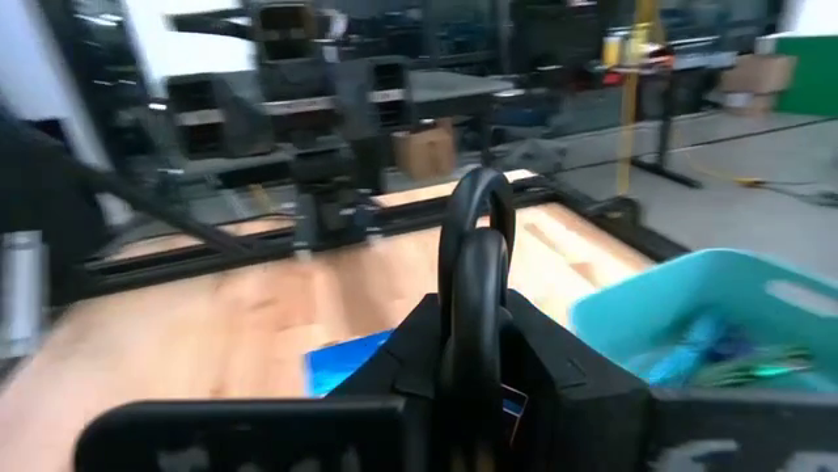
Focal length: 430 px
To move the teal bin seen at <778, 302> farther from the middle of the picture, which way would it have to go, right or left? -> right
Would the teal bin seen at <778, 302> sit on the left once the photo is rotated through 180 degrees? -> yes
